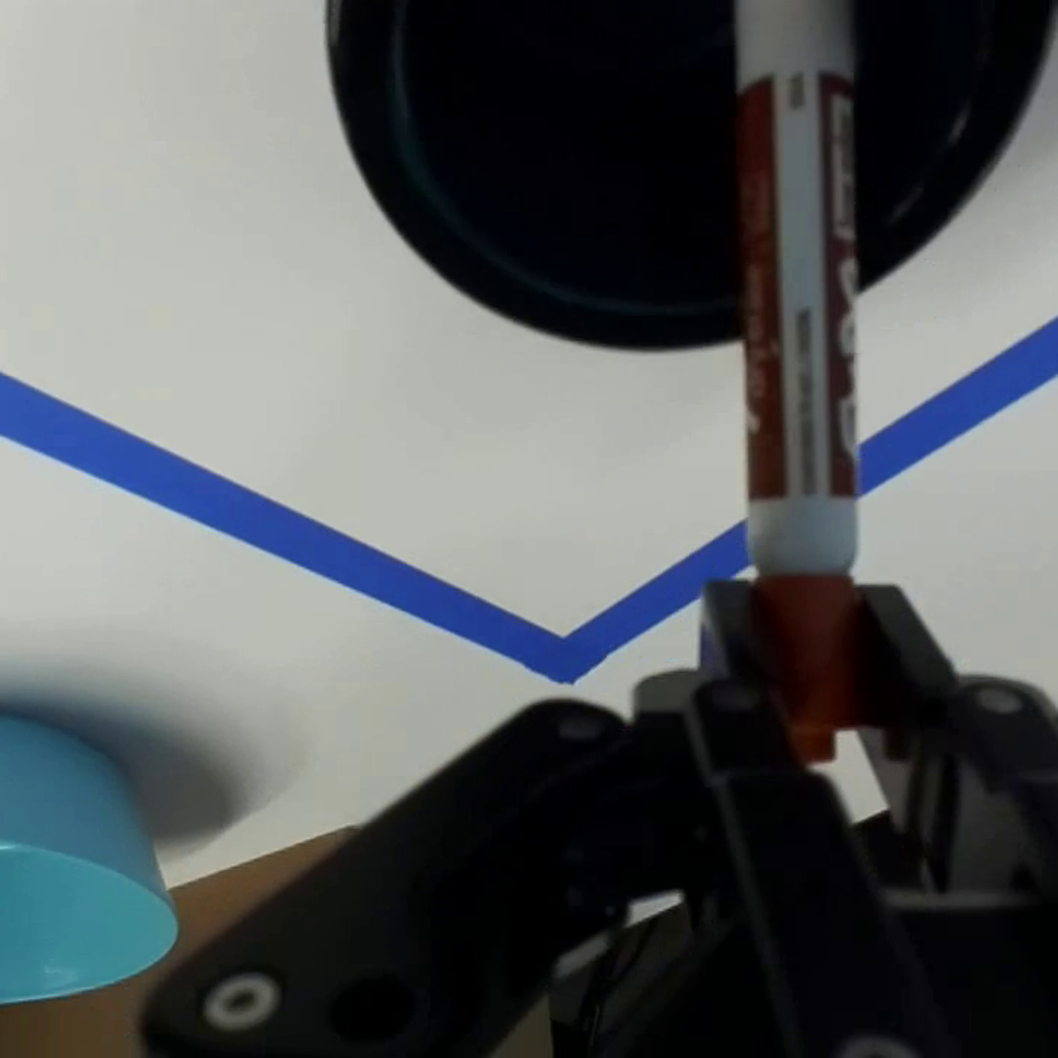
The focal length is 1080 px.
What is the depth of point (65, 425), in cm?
31.3
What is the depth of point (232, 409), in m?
0.316
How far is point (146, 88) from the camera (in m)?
0.241
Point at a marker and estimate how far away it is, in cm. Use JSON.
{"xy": [794, 614], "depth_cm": 15.7}
